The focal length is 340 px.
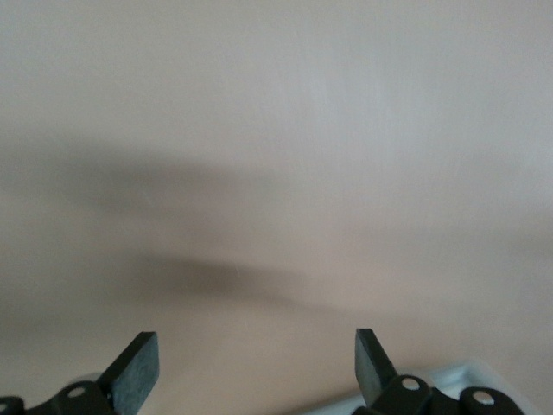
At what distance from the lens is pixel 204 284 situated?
250 millimetres

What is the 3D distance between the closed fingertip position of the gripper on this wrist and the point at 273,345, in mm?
115

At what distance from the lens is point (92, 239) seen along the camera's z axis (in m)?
0.233

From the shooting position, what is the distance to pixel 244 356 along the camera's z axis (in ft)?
0.882

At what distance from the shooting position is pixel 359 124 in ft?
0.771

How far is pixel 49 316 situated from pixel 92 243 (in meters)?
0.066

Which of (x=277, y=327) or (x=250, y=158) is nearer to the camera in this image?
(x=250, y=158)

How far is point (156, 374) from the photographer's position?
15.0cm

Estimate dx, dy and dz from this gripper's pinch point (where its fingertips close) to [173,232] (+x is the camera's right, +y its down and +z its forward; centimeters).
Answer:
(-6.5, -4.7, 7.4)

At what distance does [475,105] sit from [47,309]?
34.5cm

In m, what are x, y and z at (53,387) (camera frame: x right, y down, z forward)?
(-0.174, 0.136, 0.256)

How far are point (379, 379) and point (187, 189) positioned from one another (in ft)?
0.559

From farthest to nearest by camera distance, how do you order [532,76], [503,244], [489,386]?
[489,386] > [503,244] > [532,76]

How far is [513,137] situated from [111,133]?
0.946ft

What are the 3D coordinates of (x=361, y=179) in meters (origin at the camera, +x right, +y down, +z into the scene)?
(0.060, -0.023, 0.245)

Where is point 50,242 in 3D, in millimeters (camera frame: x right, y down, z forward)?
(-159, 22, 230)

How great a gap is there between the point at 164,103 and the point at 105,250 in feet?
0.364

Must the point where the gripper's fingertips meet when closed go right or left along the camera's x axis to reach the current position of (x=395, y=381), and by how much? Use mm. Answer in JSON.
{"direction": "right", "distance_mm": 47}

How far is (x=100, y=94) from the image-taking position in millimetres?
212

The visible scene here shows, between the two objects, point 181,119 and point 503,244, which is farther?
point 503,244

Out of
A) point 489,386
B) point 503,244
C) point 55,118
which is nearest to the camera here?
point 55,118

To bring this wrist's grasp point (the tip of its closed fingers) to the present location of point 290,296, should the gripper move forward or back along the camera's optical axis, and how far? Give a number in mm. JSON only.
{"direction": "forward", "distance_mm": 96}

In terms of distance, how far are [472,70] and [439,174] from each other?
0.075 meters

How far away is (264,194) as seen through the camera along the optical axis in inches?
9.42

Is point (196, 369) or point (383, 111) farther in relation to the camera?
point (196, 369)

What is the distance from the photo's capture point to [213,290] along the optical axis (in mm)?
252

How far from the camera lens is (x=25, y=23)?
199 millimetres
